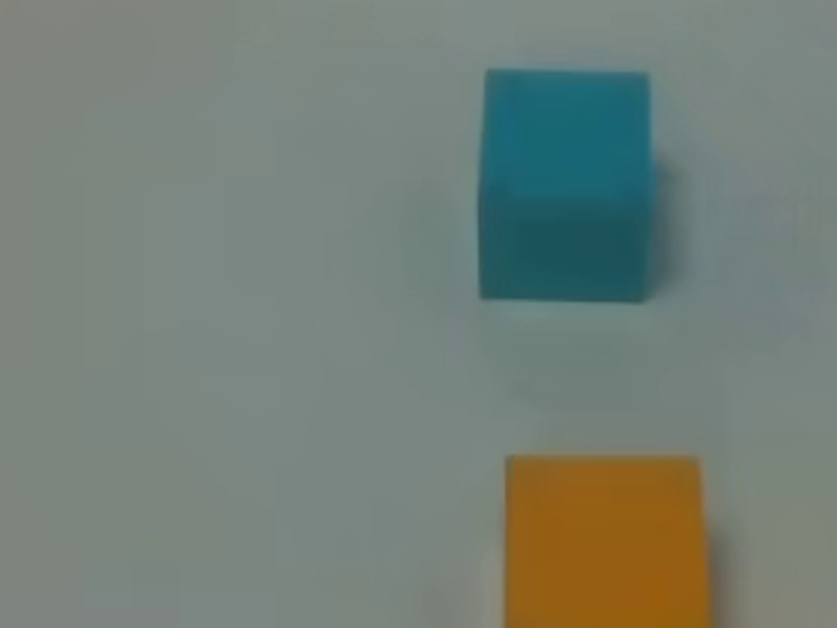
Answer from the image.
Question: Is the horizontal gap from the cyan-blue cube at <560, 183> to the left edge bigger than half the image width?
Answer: yes

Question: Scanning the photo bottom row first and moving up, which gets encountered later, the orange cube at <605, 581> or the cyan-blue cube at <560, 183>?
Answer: the cyan-blue cube

